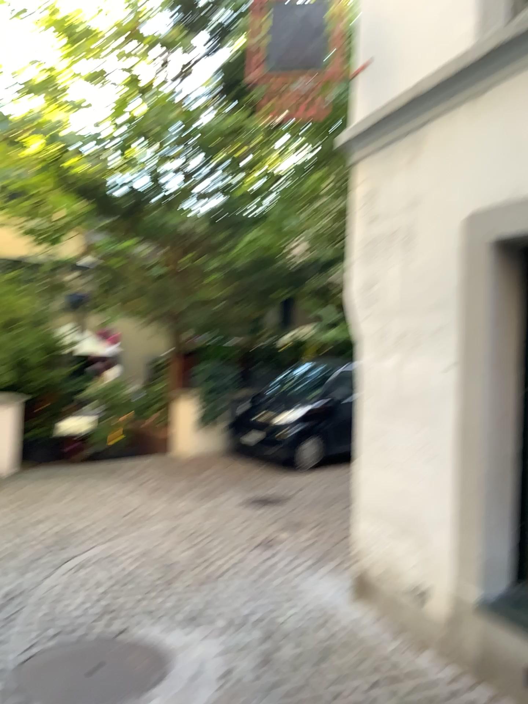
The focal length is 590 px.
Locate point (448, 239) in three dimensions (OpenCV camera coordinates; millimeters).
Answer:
(930, -527, 2949)

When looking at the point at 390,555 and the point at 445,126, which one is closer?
the point at 445,126

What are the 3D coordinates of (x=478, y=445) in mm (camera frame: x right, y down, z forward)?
(986, 463, 2688)

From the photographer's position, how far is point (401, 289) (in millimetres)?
3332

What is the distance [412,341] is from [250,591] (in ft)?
6.03

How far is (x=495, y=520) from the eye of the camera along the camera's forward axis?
2.63 m

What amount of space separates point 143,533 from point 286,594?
1.66m

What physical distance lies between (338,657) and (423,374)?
1451 mm

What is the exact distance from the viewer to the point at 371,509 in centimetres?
354

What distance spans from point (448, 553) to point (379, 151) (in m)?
2.31

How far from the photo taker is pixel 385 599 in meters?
3.37

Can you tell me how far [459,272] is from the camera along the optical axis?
9.37 feet

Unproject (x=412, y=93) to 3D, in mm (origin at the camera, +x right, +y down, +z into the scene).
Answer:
(808, -1355, 3176)

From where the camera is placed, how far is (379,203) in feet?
11.7

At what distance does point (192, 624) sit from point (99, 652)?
52 centimetres

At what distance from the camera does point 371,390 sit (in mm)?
3553

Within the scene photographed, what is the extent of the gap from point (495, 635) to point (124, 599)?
2101 millimetres

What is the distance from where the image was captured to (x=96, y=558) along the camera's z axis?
424cm

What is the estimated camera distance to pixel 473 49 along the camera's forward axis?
8.90 feet
